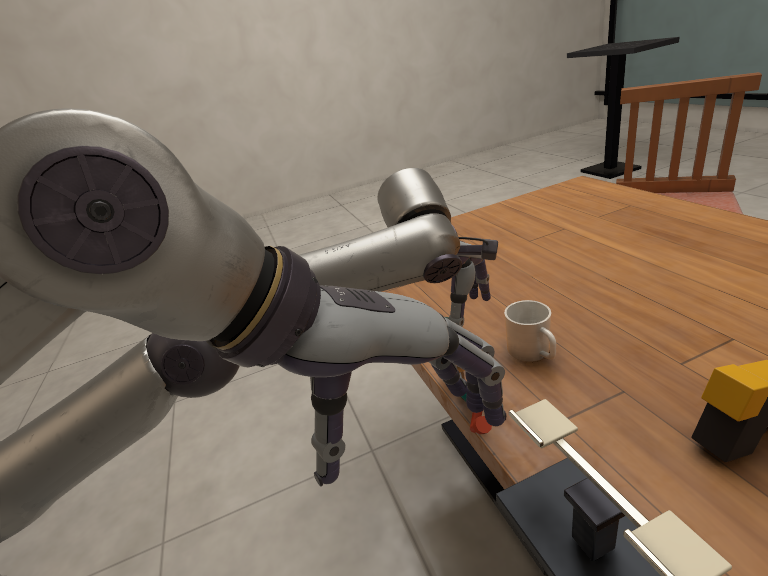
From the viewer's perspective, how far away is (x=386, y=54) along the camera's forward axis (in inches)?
183.32

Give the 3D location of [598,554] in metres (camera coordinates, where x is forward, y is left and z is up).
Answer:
(0.506, -0.250, -0.311)

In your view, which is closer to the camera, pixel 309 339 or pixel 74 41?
pixel 309 339

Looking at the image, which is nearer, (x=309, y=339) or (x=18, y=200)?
(x=18, y=200)

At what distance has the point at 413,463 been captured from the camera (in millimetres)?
1637

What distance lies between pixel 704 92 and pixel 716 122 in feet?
11.761

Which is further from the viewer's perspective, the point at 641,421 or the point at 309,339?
the point at 641,421

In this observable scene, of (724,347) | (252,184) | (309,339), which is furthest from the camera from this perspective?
(252,184)

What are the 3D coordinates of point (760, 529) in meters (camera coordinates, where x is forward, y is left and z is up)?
(0.526, -0.456, -0.293)

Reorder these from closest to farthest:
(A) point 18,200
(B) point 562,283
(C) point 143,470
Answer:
(A) point 18,200 → (B) point 562,283 → (C) point 143,470

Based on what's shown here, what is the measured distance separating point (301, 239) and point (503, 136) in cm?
318.1

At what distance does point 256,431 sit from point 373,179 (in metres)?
3.794

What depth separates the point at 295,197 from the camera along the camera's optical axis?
491.8 cm

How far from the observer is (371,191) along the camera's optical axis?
485.5cm

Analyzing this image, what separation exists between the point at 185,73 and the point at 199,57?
0.654 ft

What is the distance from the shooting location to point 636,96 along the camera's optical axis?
6.453 ft

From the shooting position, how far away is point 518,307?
2.885ft

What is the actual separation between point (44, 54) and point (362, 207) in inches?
117.84

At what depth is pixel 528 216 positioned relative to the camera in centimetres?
147.4

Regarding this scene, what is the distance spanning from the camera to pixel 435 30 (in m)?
4.739

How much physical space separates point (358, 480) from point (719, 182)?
2.064 metres

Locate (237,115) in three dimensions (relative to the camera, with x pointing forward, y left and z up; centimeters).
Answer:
(437.9, 147.9, 174.2)

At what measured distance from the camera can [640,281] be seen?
1.024m
